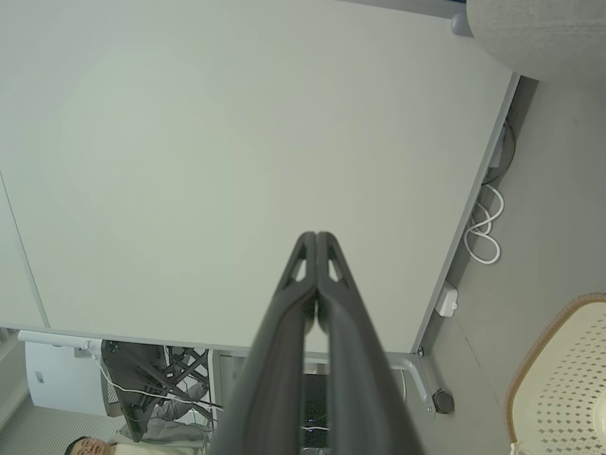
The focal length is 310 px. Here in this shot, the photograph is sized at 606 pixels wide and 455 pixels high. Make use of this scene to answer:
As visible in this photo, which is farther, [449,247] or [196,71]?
[449,247]

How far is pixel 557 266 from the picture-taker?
55.3 cm

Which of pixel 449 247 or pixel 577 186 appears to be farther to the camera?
pixel 449 247

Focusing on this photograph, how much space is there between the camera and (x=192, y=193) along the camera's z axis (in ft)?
2.477

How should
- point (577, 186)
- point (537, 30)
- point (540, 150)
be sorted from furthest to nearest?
point (540, 150) → point (577, 186) → point (537, 30)

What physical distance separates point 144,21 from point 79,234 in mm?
542

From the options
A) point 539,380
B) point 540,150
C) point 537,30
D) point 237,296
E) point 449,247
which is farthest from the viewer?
point 237,296

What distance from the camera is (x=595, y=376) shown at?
411 millimetres

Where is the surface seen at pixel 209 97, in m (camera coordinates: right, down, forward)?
(-0.199, -0.274, 0.654)

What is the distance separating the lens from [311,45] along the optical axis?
60.5 centimetres

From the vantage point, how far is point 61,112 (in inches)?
26.36

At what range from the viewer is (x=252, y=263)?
84.9 cm

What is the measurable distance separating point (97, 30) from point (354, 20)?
0.502 metres

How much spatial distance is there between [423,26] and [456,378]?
0.912m

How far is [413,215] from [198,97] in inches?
22.54

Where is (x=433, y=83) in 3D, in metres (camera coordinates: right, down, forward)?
(0.276, -0.307, 0.632)

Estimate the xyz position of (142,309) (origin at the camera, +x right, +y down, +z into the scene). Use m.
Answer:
(-0.476, 0.242, 0.927)

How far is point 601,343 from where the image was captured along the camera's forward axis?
14.98 inches

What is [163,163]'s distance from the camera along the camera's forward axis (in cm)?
72.2

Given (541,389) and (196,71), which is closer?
(541,389)

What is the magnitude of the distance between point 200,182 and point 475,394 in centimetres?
88.2

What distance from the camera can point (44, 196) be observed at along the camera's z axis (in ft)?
2.501

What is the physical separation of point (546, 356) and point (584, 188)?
0.316 metres
